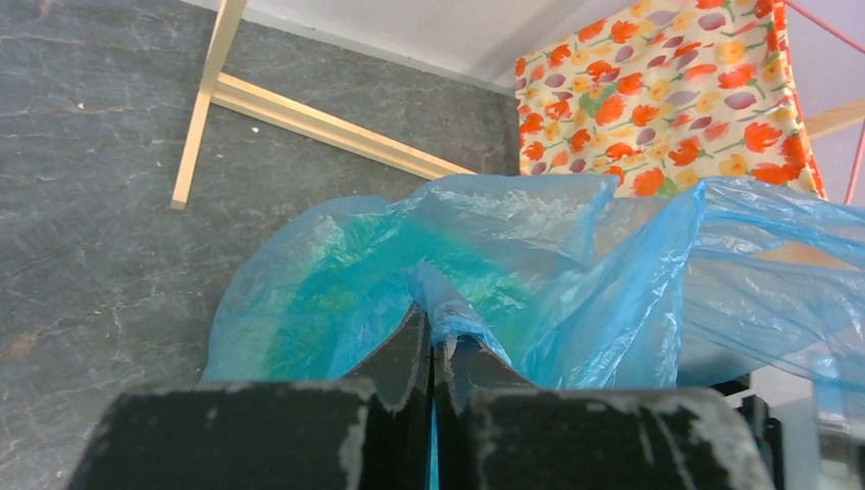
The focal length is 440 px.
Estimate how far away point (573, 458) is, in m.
0.030
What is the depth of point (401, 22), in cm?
63.9
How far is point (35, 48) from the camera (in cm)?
40.1
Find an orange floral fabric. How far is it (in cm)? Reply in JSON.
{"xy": [659, 102], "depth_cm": 56.3}
